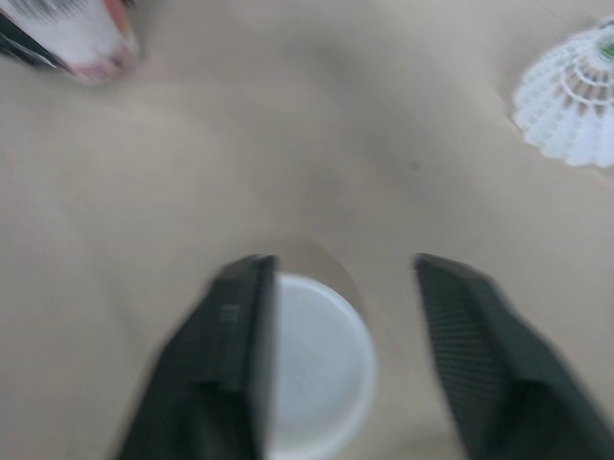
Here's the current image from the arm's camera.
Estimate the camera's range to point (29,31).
15.8cm
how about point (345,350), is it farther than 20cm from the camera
nope
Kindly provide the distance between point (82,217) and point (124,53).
8.6cm
